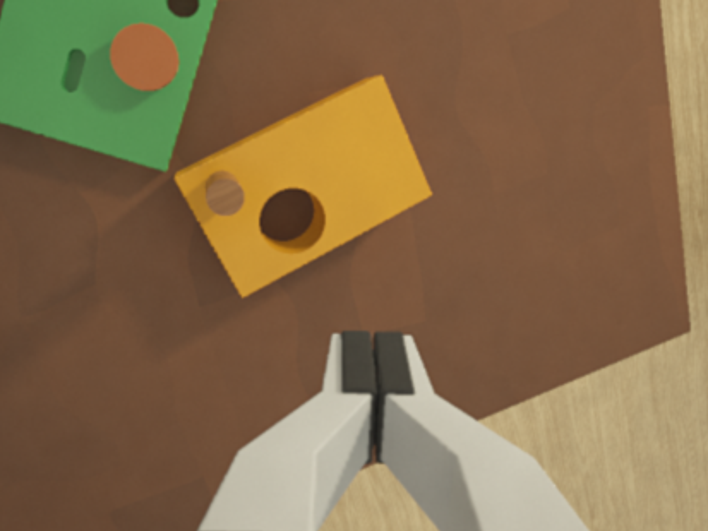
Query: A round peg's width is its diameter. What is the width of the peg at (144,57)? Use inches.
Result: 1.2
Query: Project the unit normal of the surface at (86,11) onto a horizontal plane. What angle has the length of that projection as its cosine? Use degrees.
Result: 90
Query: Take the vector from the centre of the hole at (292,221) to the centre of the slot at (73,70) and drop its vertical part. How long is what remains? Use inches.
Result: 5.1
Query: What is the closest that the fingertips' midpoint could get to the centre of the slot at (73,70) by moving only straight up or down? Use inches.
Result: 5.0
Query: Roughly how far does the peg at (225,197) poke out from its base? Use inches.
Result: 1.4
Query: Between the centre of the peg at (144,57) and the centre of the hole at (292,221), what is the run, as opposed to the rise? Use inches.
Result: 4.3
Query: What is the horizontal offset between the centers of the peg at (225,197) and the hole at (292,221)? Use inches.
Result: 1.6
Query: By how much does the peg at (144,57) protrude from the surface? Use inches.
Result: 0.4
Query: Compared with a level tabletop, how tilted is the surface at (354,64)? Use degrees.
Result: 0
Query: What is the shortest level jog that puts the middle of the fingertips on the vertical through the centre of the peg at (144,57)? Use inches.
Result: 4.3
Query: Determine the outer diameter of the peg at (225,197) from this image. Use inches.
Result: 0.7
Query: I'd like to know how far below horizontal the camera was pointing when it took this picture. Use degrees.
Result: 67
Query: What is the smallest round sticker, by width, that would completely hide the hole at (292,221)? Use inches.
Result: 1.4
